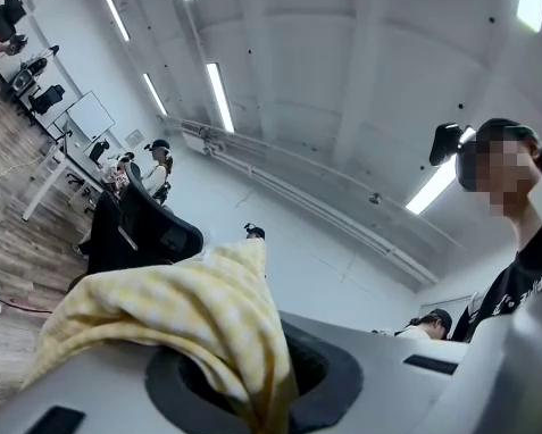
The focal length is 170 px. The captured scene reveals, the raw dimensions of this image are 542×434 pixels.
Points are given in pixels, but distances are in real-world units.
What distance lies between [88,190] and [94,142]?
1.881m

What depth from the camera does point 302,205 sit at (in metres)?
3.045

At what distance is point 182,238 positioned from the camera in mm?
401

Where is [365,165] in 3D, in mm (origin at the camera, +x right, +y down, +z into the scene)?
(1688, -924, 2889)

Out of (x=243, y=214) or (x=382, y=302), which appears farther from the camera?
(x=243, y=214)

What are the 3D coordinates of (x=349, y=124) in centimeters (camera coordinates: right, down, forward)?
(127.5, -147.5, 251.9)

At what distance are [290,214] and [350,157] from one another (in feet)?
5.048

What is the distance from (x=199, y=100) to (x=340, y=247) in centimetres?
459.2

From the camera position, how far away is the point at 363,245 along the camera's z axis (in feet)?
9.946

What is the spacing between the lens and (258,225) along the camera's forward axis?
10.788 feet

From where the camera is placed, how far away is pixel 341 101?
2342 millimetres

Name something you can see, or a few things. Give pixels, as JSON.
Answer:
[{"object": "cloth", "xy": [185, 306]}]

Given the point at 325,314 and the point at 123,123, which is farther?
the point at 123,123

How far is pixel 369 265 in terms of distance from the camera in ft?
9.303

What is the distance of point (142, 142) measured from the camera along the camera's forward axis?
4437 mm

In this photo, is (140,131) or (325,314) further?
(140,131)

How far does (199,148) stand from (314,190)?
3157mm

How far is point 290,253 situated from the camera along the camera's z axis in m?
2.985
